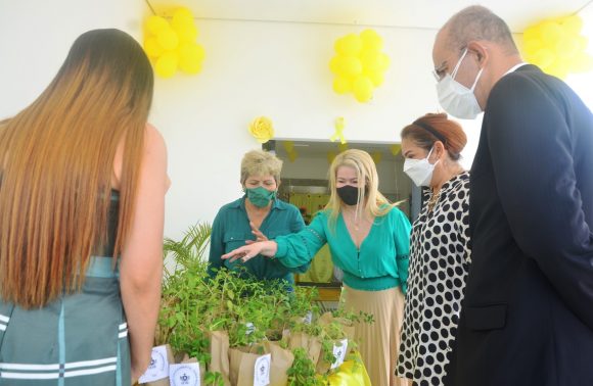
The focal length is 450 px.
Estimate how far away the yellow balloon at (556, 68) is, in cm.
379.9
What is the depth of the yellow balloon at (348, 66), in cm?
381.8
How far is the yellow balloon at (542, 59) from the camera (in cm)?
383.2
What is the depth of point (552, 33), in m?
3.828
